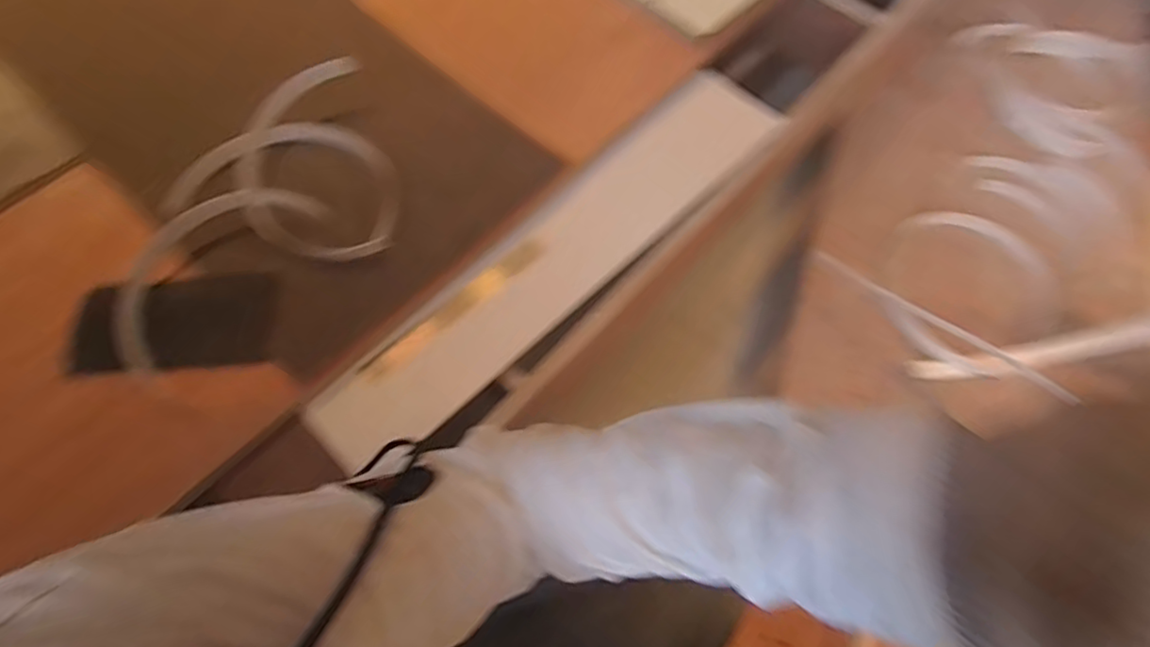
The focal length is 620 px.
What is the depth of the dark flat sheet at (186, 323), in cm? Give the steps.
Opposite edges: (71, 333), (276, 315)
Real size ≈ 20.0 cm
Apparent size = √((276 − 71)² + (333 − 315)²) = 206 px
Distance = focal length × real size ÷ apparent size = 620 × 20.0 ÷ 206 = 60.2 cm
